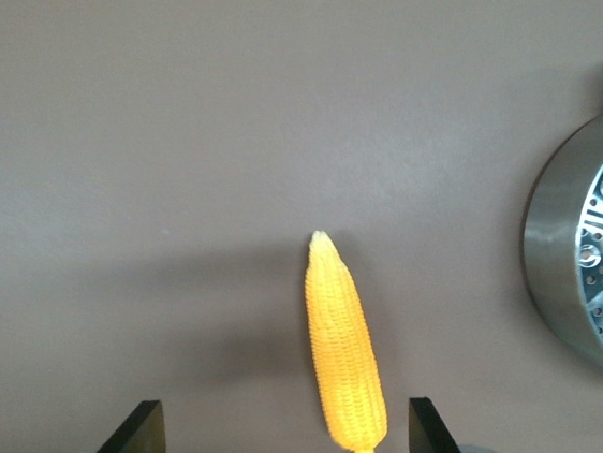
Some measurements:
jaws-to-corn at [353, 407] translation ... right by 0.041 m; down by 0.071 m; forward by 0.138 m
